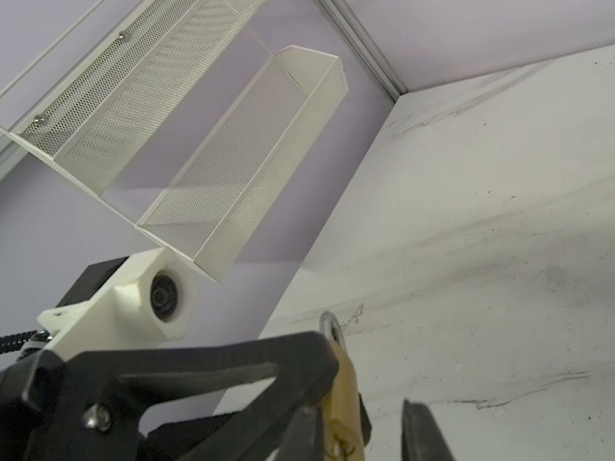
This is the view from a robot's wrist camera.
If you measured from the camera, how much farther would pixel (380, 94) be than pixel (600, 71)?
~36.1cm
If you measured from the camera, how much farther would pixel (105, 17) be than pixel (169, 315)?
~36.4cm
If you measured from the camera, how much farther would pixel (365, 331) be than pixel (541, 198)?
~8.7cm
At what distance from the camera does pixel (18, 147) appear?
~53.8cm
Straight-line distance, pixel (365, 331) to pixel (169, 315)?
~35.4cm
